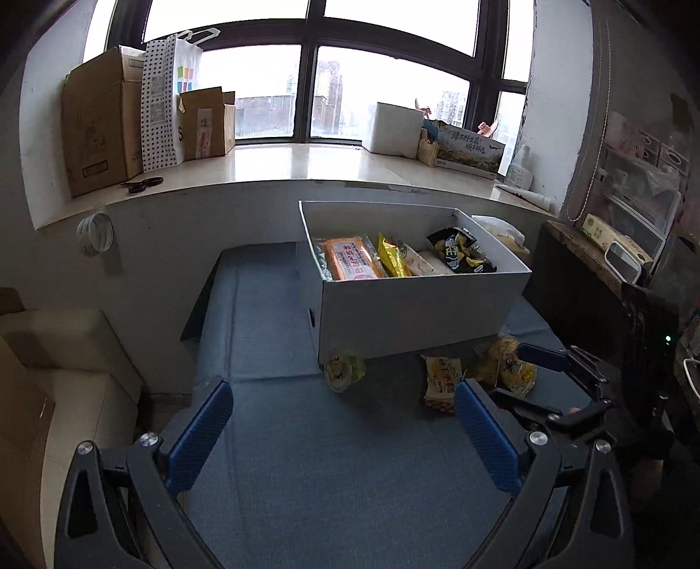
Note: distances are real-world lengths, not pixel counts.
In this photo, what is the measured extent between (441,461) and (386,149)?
33.61 inches

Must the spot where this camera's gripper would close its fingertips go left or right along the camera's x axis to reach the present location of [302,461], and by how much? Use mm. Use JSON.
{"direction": "left", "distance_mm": 40}

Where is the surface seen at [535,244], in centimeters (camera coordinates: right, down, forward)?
(58.4, -18.2, 66.2)

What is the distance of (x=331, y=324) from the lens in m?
0.263

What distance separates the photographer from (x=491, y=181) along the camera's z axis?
781 millimetres

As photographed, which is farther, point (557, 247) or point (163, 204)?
point (557, 247)

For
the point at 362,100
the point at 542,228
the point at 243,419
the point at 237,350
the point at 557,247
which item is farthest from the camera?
the point at 362,100

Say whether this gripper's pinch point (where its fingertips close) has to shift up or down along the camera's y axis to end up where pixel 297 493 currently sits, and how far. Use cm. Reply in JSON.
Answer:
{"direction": "down", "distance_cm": 13.3}

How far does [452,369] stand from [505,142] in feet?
3.298

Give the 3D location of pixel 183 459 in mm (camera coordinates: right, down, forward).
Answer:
(-51, 49, 63)

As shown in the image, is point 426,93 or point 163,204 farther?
point 426,93

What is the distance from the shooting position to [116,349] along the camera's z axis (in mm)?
538

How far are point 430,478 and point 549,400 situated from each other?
8.64 inches

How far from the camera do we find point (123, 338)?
55.8 centimetres

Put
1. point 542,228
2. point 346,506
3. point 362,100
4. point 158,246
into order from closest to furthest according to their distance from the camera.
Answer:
point 346,506 → point 158,246 → point 542,228 → point 362,100

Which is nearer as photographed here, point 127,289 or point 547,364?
point 547,364

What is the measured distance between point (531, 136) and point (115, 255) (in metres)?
1.256

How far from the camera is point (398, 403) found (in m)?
0.276

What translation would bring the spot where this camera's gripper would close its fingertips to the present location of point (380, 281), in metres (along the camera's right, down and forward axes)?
(0.032, -0.055, 0.111)

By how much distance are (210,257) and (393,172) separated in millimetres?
443

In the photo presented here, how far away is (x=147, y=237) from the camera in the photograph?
1.377 feet

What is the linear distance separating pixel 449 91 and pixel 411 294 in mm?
1105

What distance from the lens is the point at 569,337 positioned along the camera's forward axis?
3.344 ft

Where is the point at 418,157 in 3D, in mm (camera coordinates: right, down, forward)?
(244, -487, 784)

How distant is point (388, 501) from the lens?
0.634ft

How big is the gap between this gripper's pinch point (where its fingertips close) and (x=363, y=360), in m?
0.190

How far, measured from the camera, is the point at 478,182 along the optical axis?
0.695 meters
